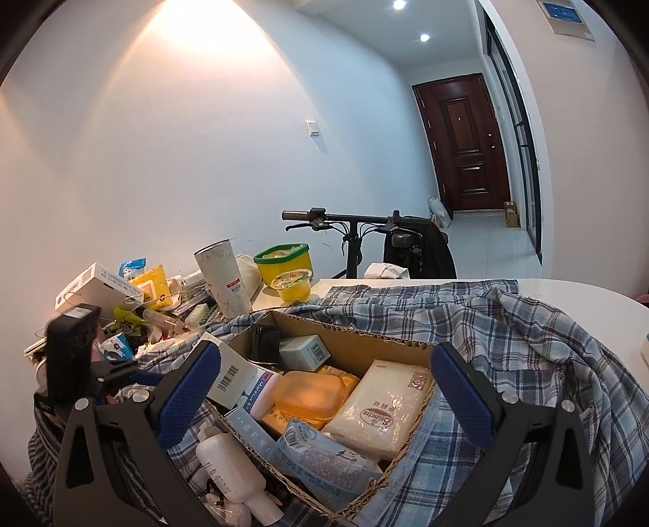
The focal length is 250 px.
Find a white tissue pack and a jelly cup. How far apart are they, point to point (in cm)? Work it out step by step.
White tissue pack: pixel (383, 410), depth ~ 14.9 cm
Jelly cup: pixel (293, 286), depth ~ 48.6 cm
Offset across the image ~ 11.8 cm
Depth offset = 48.6 - 14.9 = 33.7 cm
Total distance = sqrt(offset across the image**2 + depth offset**2) = sqrt(11.8**2 + 33.7**2) = 35.7 cm
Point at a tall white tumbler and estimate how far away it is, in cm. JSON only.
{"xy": [224, 282], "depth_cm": 47.5}
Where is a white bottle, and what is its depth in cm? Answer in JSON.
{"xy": [231, 462], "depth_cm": 14.2}
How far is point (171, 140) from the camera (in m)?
0.692
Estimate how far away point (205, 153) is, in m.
0.810
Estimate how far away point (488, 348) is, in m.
0.247
